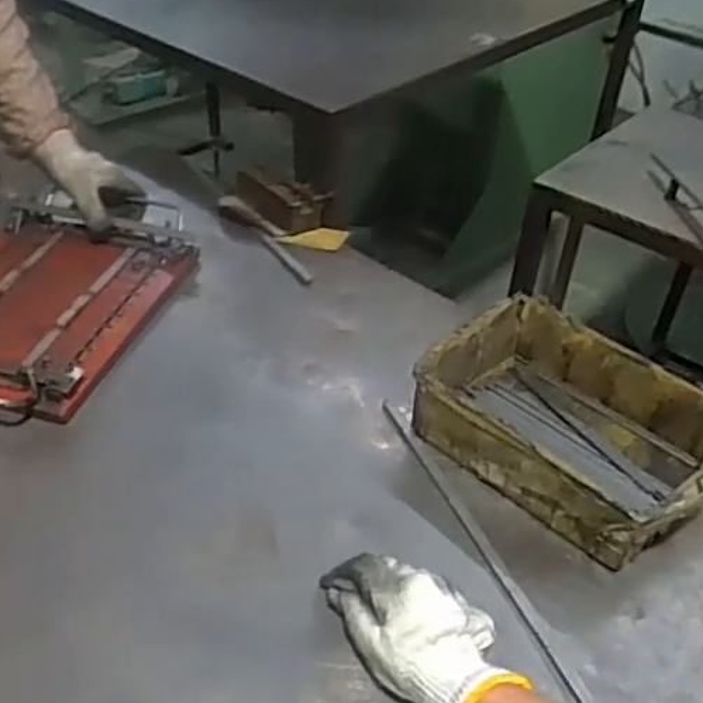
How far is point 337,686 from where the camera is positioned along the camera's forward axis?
56.5cm

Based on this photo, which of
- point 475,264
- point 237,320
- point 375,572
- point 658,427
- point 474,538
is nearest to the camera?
point 375,572

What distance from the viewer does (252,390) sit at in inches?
32.07

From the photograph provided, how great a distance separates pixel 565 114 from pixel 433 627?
1.697m

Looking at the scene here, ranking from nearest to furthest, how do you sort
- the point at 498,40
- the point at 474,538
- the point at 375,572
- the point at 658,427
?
1. the point at 375,572
2. the point at 474,538
3. the point at 658,427
4. the point at 498,40

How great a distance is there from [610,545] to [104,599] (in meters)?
0.393

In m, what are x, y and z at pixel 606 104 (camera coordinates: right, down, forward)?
(0.464, -0.448, 1.538)

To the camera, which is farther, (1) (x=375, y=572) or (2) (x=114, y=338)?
(2) (x=114, y=338)

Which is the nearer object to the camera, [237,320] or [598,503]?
[598,503]

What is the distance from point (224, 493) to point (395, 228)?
5.235 ft

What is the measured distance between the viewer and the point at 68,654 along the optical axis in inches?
22.34

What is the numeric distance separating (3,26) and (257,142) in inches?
52.11

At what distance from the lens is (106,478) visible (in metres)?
0.712

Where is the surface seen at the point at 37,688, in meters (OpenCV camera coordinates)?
(-0.217, 0.232, 0.548)

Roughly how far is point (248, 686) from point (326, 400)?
0.300m

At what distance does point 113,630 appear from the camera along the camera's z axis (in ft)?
1.921

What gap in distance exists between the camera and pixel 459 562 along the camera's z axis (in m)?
0.648

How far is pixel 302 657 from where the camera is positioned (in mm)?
582

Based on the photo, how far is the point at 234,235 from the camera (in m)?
1.011

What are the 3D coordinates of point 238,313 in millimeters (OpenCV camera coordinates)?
(-125, -42, 911)

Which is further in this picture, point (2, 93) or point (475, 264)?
point (475, 264)

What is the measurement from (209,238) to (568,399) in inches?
18.58

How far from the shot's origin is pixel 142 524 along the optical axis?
669mm
